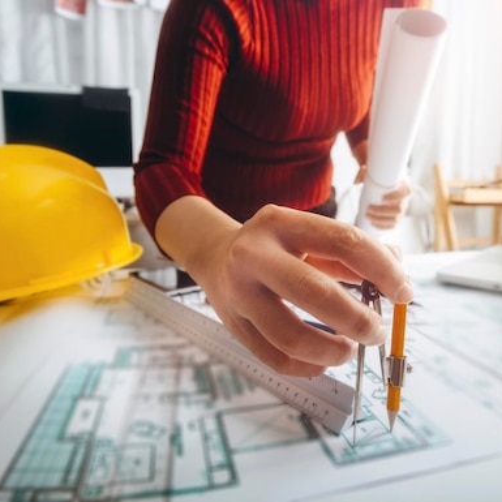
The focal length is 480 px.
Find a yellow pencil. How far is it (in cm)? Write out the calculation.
Position in the image: (397, 361)
Endpoints: (390, 430), (400, 304)
Apparent size = sqrt((400 - 390)^2 + (430 - 304)^2) = 126 px
Actual size: about 8.7 cm
Depth = focal length * actual size / apparent size = 480 * 8.7 / 126 = 33.1 cm
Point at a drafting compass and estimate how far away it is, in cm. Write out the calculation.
Position in the image: (393, 360)
Endpoints: (377, 288), (390, 430)
Apparent size = sqrt((390 - 377)^2 + (430 - 288)^2) = 143 px
Actual size: about 9.8 cm
Depth = focal length * actual size / apparent size = 480 * 9.8 / 143 = 32.9 cm
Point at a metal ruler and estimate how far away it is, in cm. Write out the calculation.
Position in the image: (239, 357)
Endpoints: (129, 284), (351, 420)
Apparent size = sqrt((351 - 129)^2 + (420 - 284)^2) = 260 px
Actual size: about 24.4 cm
Depth = focal length * actual size / apparent size = 480 * 24.4 / 260 = 45.0 cm
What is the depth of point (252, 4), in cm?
56.3
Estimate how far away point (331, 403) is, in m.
0.370
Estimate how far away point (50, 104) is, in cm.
86.0
